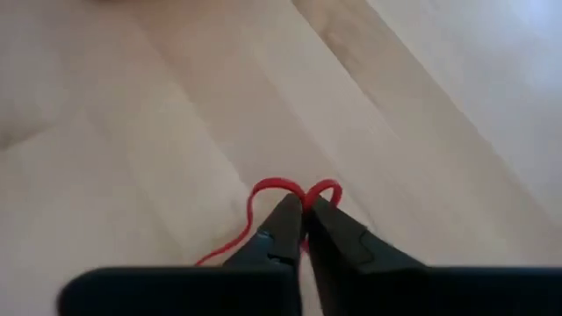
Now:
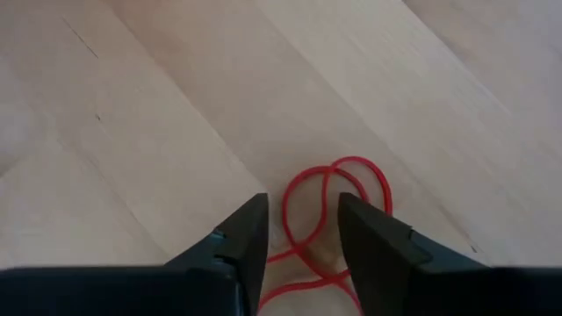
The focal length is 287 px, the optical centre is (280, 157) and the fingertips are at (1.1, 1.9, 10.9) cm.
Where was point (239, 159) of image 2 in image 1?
[226, 157]
